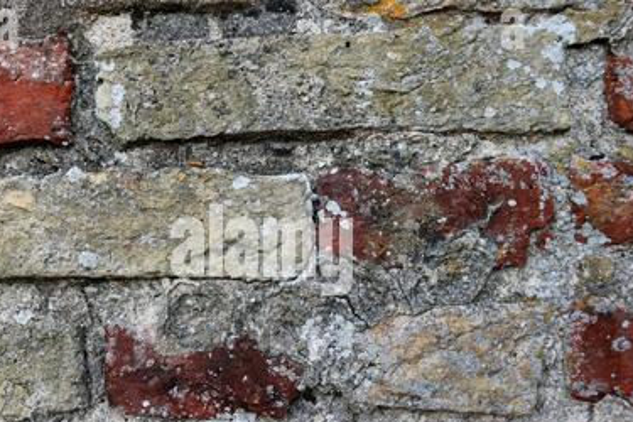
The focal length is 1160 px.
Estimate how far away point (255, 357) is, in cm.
56.7
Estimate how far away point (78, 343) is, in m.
0.578
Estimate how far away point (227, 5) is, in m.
0.573
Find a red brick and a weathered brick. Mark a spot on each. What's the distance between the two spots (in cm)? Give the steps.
Red brick: at (443, 210), depth ≈ 55.9 cm
Weathered brick: at (336, 85), depth ≈ 56.3 cm
Difference in the image plane ≈ 7.9 cm
Depth difference = 56.3 - 55.9 = 0.4 cm
Distance = √(difference in the image plane² + depth difference²) = √(7.9² + 0.4²) = 7.9 cm
